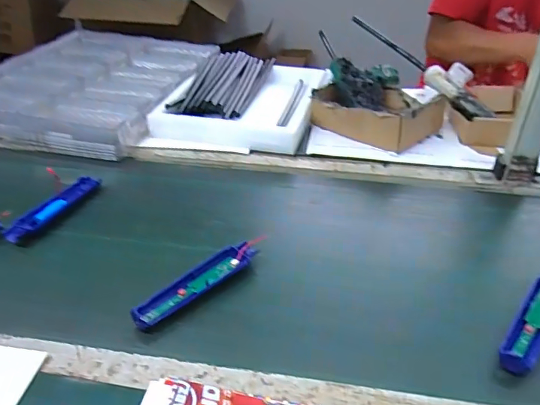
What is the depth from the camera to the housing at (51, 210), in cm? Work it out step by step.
Opposite edges: (7, 241), (99, 180)
True size across the line of sight: about 16.7 cm
Size in pixels = sqrt((99 - 7)^2 + (241 - 180)^2) = 110 px
Focal length: about 450 px
Distance = focal length * true size / size in pixels = 450 * 16.7 / 110 = 68.3 cm
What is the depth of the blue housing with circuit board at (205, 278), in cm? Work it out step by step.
Opposite edges: (133, 321), (262, 238)
True size across the line of sight: about 18.9 cm
Size in pixels = sqrt((262 - 133)^2 + (321 - 238)^2) = 153 px
Distance = focal length * true size / size in pixels = 450 * 18.9 / 153 = 55.6 cm
